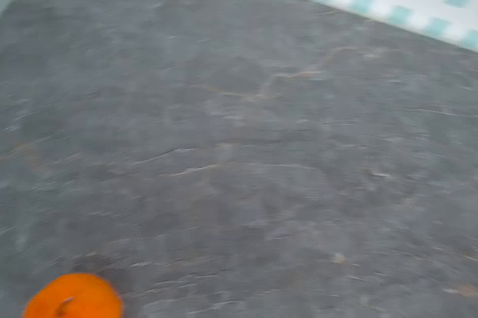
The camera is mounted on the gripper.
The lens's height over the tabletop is 0.27 m.
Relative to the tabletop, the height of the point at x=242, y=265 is 0.00 m.
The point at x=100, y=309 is 0.04 m above the tabletop.
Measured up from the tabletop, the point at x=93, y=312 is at 0.04 m.
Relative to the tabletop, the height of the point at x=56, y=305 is 0.04 m.
